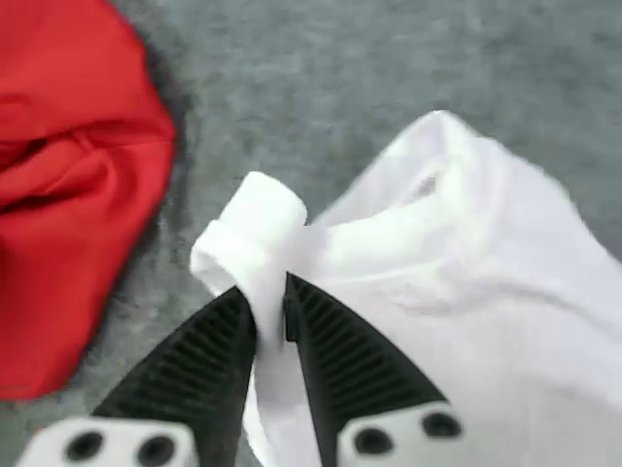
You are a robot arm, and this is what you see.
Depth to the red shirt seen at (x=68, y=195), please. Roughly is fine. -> 16 cm
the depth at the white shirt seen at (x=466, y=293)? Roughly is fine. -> 15 cm
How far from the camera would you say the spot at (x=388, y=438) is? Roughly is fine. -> 7 cm
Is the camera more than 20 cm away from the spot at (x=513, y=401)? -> No
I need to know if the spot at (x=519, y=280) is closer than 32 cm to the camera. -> Yes
